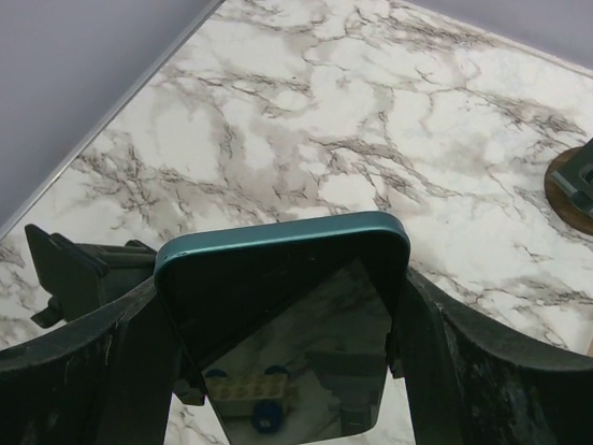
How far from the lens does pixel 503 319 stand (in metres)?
0.349

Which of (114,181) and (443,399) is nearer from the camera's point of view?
(443,399)

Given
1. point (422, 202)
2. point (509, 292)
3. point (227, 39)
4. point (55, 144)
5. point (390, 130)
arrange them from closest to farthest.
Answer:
point (509, 292)
point (422, 202)
point (390, 130)
point (55, 144)
point (227, 39)

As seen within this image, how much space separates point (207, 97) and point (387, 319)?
1.280 feet

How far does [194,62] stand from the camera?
0.486 m

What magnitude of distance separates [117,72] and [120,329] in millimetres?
473

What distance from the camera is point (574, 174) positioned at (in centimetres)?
34.9

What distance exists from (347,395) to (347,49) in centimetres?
40.7

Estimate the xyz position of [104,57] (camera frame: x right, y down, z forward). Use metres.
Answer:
(-0.213, -0.183, 0.469)

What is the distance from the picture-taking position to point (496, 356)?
0.225 ft

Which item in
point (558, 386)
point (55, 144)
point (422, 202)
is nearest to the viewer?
point (558, 386)

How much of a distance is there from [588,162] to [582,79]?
0.157 metres

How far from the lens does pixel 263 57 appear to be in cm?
48.0

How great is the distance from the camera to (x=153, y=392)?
11.3cm

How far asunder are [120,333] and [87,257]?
0.205 m

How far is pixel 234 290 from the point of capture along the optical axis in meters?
0.117

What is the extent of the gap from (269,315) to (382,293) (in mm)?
35

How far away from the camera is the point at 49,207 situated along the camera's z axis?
427mm

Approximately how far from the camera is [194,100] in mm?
464

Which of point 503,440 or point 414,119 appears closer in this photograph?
point 503,440

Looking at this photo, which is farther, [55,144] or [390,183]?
[55,144]

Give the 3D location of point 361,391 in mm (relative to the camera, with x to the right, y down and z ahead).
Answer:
(26, 68, 169)

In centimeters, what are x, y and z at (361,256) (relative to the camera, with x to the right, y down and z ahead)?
(1.8, 0.9, 11.4)
